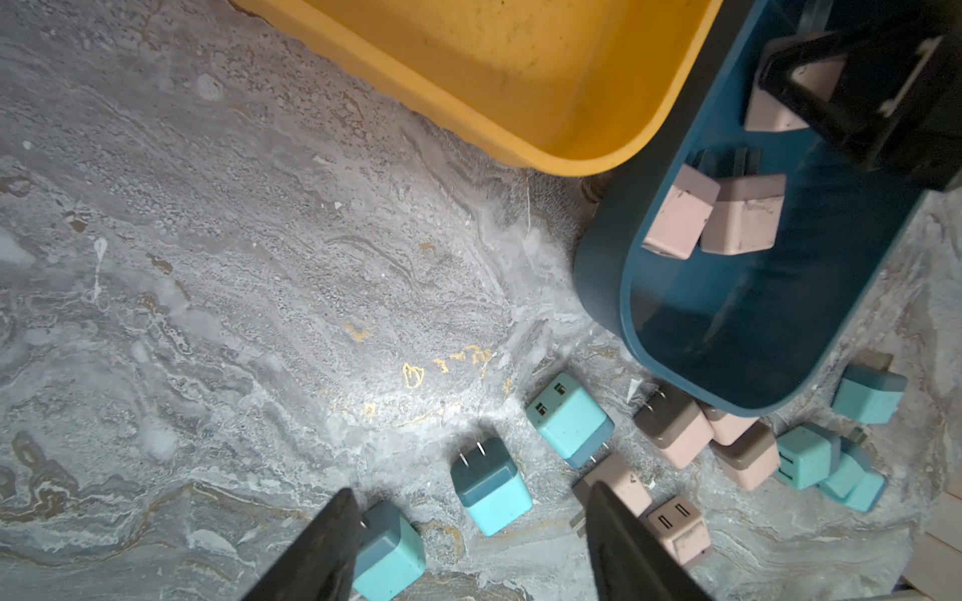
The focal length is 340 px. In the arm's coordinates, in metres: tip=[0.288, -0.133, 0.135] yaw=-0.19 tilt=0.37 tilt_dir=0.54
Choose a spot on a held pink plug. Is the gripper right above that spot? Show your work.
Held pink plug: pixel (768, 110)
Going straight down, the gripper lands at: (419, 349)
Gap right in the picture ≈ 0.212 m
Gap up in the picture ≈ 0.132 m
Picture right, in the arm's axes = (cos(yaw), sin(yaw)) = (cos(-0.19), sin(-0.19)) = (0.982, -0.189)
Picture up, in the arm's axes = (-sin(yaw), cos(yaw)) = (0.189, 0.982)
Move = gap right × picture right + gap up × picture up = 0.212 × (0.982, -0.189) + 0.132 × (0.189, 0.982) = (0.233, 0.090) m
Goal = tip + move = (0.288, -0.133) + (0.233, 0.090) = (0.521, -0.043) m
Length of the move = √(0.233² + 0.090²) = 0.250 m
Lined up (within 0.02 m)? 0.250 ≥ 0.02, so no
